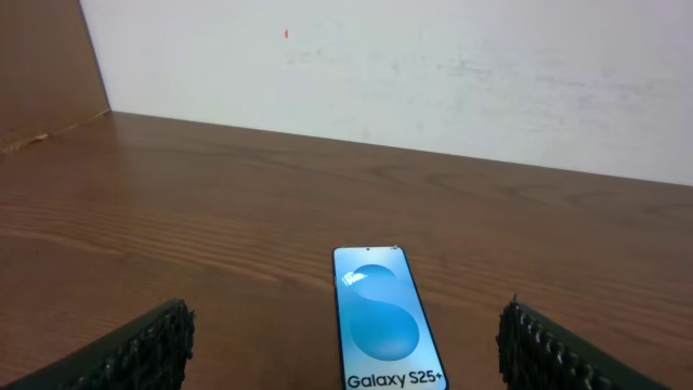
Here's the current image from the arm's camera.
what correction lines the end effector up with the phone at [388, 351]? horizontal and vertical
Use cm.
3.0 cm right; 15.0 cm down

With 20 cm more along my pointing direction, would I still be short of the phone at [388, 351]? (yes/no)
no

